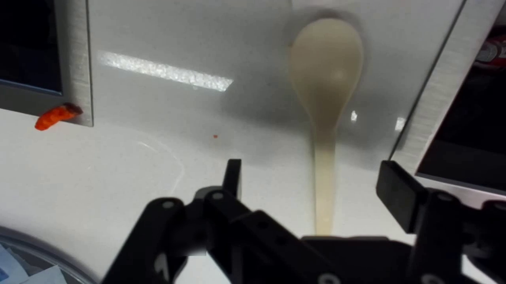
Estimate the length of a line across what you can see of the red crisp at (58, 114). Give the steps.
Physical size ≈ 2.7 cm
Opposite edges: (35, 125), (78, 106)
Apparent size = √((78 − 35)² + (125 − 106)²) = 47 px
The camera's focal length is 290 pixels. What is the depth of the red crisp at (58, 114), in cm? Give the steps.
Depth = focal length × physical size ÷ apparent size = 290 × 2.7 ÷ 47 = 16.7 cm
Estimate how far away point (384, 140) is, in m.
0.168
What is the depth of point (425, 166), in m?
0.174
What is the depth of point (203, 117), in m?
0.170
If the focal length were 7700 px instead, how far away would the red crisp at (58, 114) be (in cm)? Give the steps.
Depth = focal length × physical size ÷ apparent size = 7700 × 2.7 ÷ 47 = 442.3 cm
